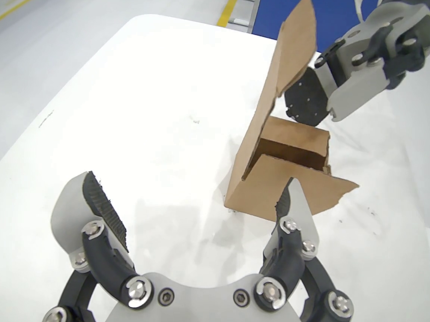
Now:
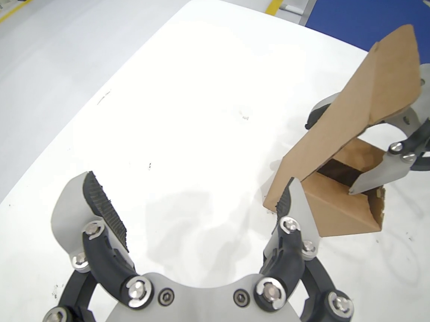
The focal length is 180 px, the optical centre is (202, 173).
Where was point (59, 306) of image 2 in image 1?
on the gripper
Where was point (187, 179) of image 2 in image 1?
[142, 191]
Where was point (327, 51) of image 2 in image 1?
[267, 52]
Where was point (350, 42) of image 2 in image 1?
hidden
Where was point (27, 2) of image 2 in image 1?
out of view
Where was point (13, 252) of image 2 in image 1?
out of view
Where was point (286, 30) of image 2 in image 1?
[227, 36]
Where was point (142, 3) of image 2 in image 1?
[94, 27]
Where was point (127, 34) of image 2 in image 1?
[82, 57]
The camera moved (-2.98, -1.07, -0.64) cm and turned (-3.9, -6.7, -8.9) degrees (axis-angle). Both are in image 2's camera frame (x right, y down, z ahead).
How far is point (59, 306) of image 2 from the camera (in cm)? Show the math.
Same point in image 1: it moves with the camera, so can't triangulate
Estimated depth ≈ 6.5 cm
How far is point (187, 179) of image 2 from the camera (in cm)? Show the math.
Same point in image 1: (142, 191)
Lens distortion: small
Without the rotation = (142, 191) rotated by (3.9, 6.7, 8.9) degrees = (164, 171)
Shift in x = 164 − 187 = -23 px
Pixels from centre = 164 − 202 = -38 px
Depth = (focal length × move right − pixels from centre × move ahead) ÷ shift = (180 × (-2.98) − (-38) × (-0.64)) ÷ (-23) = (-536.4 − 24.32) ÷ (-23) = -560.72 ÷ (-23) = 24.4 cm
